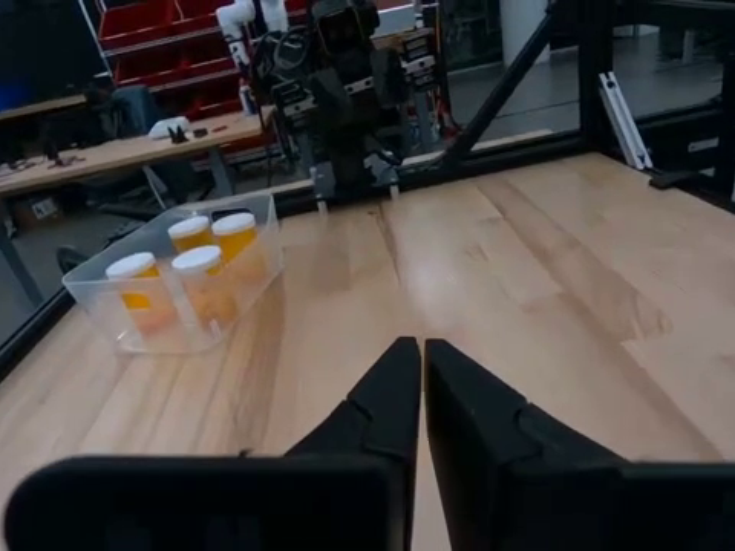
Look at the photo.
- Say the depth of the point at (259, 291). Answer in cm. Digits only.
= 52.1
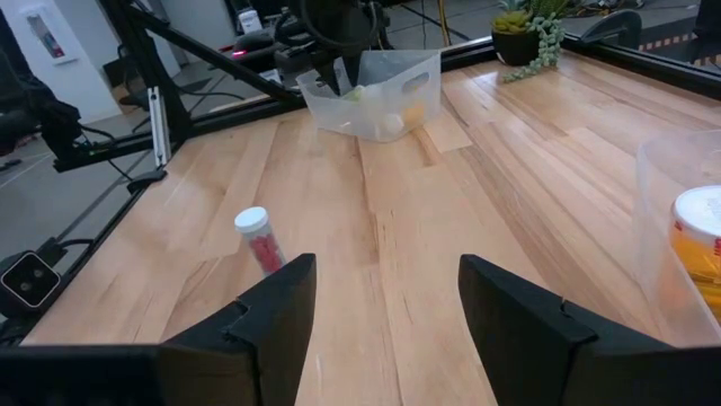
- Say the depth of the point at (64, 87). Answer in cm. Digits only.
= 478.7
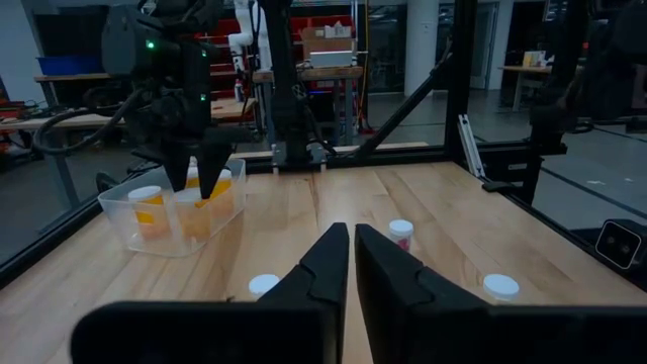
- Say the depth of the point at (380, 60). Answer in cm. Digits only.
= 495.6
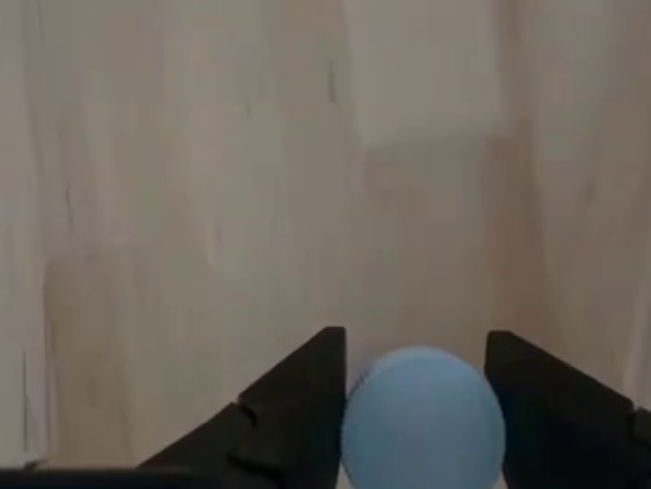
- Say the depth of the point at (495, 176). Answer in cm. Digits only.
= 15.8
